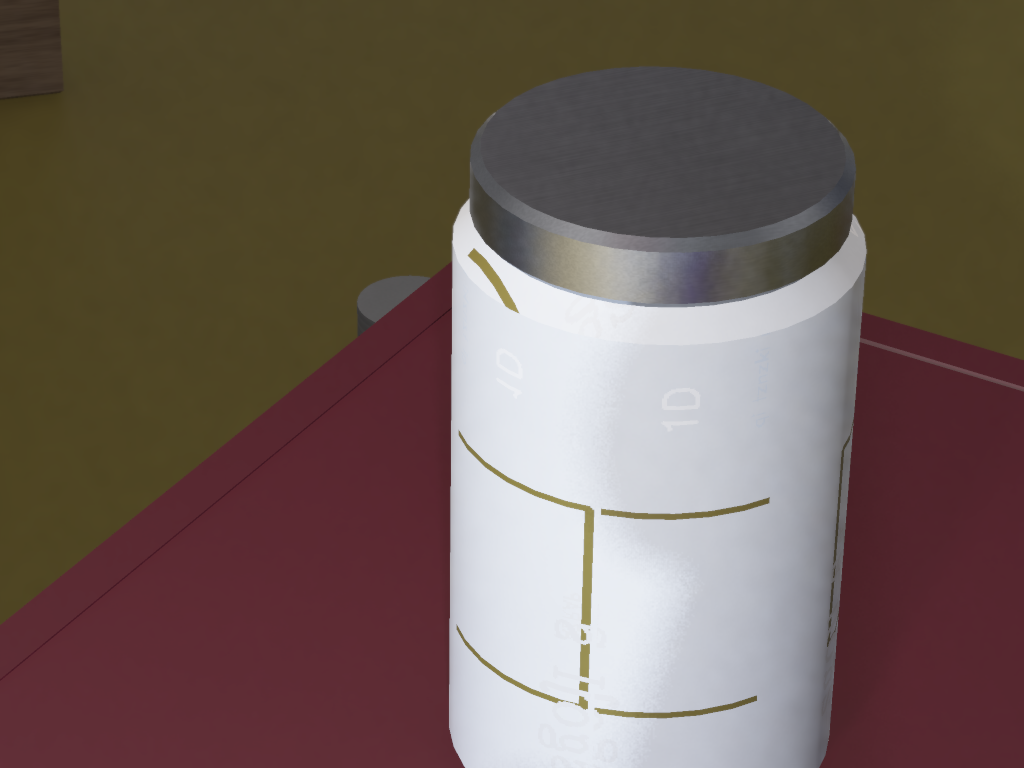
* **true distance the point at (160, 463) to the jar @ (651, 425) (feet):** 7.5
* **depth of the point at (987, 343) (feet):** 10.3
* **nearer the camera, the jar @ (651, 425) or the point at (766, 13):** jar @ (651, 425)
